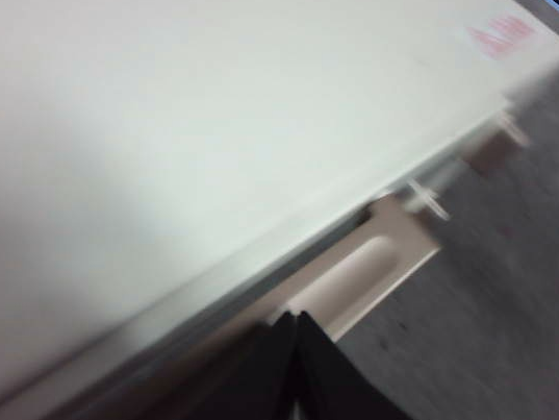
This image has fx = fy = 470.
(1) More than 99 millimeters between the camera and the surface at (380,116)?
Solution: Yes.
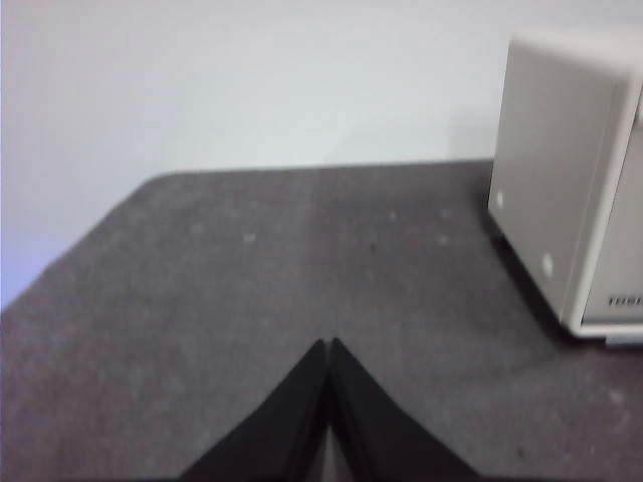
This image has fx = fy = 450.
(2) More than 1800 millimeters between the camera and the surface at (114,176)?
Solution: No.
